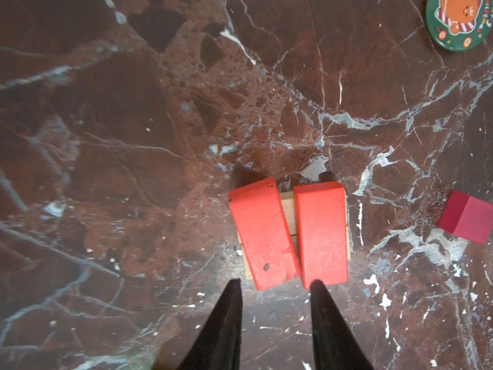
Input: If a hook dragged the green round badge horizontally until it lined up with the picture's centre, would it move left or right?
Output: left
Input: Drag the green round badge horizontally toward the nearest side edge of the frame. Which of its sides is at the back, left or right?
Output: left
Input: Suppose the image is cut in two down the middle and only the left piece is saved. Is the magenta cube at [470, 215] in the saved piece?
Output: no
